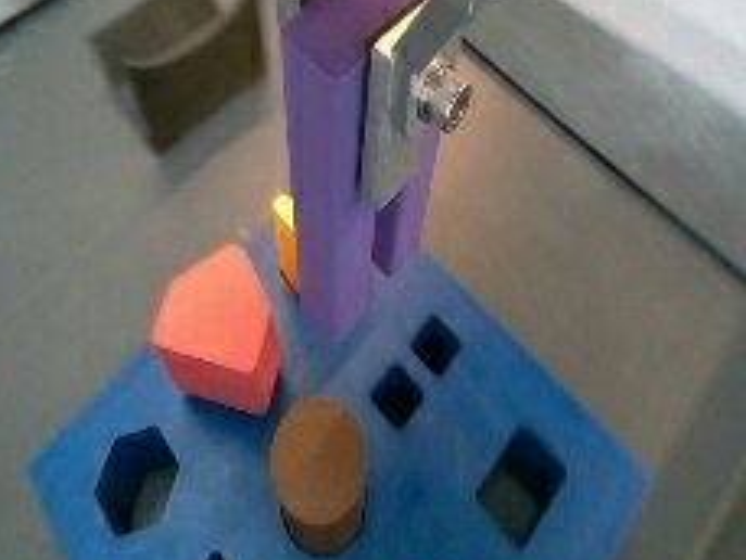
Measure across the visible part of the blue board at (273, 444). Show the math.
Physical size ≈ 29.6 cm
Edges: (53, 444), (617, 444)
Size in pixels = 617 - 53 = 564 px
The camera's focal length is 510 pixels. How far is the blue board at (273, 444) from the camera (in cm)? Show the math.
Distance = focal length · physical size / size in pixels = 510 · 29.6 / 564 = 26.8 cm
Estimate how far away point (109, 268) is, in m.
0.39
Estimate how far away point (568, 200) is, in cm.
38.8
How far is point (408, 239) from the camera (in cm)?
19.7
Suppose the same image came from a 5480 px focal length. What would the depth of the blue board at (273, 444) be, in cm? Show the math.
Distance = focal length · physical size / size in pixels = 5480 · 29.6 / 564 = 287.6 cm
